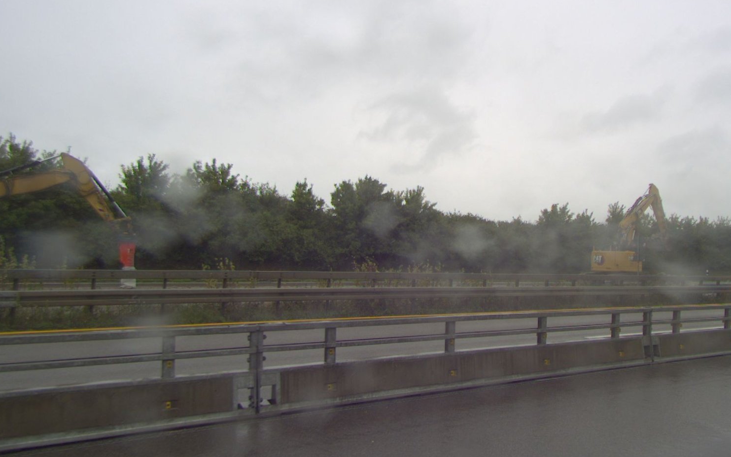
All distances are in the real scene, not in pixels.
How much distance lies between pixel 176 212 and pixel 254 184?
6.35 m

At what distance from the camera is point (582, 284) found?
55.2ft

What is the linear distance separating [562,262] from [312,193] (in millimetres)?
28263

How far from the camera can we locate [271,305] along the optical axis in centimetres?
1246

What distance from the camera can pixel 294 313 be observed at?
1240 centimetres

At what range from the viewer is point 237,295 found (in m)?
11.8

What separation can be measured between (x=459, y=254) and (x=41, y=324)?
36.2m

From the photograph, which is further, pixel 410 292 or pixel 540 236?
pixel 540 236

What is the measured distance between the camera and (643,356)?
698cm

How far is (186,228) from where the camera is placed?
34.1 metres

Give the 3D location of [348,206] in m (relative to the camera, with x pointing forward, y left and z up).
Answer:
(38.99, 1.26, 1.68)

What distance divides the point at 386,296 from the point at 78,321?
7375mm

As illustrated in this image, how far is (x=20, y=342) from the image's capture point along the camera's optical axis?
8.19 meters

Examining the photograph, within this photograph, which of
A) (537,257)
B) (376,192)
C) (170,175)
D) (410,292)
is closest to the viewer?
(410,292)

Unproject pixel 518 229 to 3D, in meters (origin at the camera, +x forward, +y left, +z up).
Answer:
(49.81, -16.08, -0.14)

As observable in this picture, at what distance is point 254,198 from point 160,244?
7.51 m

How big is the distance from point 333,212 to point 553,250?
930 inches

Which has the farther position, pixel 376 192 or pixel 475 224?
pixel 475 224

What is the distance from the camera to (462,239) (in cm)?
4482

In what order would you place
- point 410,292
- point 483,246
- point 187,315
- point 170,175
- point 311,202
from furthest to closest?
point 483,246
point 311,202
point 170,175
point 410,292
point 187,315

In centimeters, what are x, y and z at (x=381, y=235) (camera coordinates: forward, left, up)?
(4082, -135, -62)

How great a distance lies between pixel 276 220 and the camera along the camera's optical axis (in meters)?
38.0
